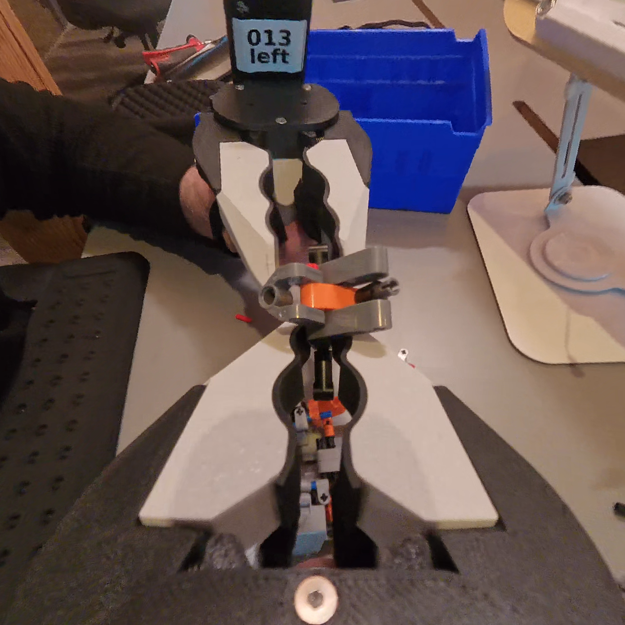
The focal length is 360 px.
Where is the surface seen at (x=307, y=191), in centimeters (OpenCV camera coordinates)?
(-0.3, -6.5, 20.9)

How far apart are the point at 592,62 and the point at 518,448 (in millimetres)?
262

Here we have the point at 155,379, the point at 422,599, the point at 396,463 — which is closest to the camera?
the point at 422,599

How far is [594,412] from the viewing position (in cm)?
26.4

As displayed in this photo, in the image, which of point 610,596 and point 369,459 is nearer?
point 610,596

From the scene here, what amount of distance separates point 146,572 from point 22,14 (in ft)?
13.488

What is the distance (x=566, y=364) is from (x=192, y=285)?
354mm

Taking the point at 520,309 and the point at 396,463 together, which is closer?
the point at 396,463

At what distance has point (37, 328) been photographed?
1.113ft

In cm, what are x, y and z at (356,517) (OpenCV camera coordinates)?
(0.9, 4.3, 7.0)

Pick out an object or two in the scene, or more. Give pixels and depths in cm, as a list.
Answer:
- grey table (519, 432): 26.0 cm

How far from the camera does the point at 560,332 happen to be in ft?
1.006

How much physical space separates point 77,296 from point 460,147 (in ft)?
1.275

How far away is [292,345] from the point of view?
110 millimetres

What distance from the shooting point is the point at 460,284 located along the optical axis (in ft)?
1.162

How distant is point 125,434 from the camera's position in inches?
11.33

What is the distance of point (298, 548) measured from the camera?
0.664 feet

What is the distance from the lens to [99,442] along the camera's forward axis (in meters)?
0.270
